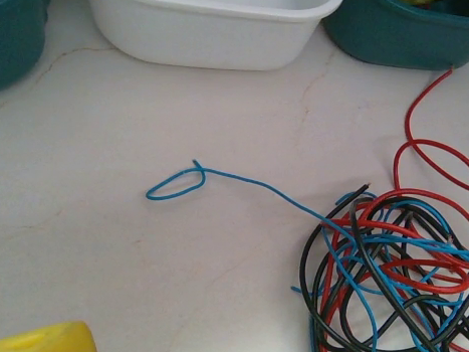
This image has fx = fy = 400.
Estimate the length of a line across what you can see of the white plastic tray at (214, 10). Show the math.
Real size ≈ 13.8 cm
Opposite edges: (92, 11), (331, 11)
Size in pixels = 331 − 92 = 239 px
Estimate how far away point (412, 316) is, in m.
0.235
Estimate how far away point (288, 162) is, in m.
0.256
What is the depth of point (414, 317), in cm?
23.6
